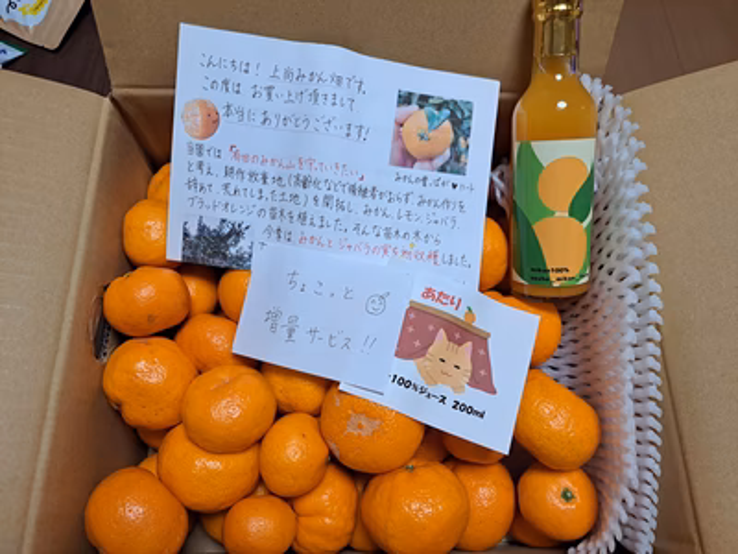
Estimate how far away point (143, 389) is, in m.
0.334
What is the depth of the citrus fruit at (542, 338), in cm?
38.7
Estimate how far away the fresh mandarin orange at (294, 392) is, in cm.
37.2
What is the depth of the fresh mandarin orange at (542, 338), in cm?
38.7
